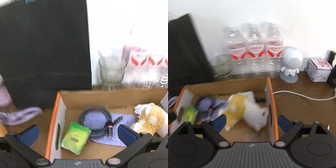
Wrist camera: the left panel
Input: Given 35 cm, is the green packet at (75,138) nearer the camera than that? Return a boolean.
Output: True
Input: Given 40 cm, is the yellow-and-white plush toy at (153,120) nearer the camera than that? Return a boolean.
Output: True
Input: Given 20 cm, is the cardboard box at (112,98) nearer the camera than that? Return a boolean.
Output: False
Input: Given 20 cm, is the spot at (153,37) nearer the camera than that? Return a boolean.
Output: False
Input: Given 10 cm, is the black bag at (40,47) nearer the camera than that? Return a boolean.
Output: False
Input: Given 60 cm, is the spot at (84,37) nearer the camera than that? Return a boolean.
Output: True
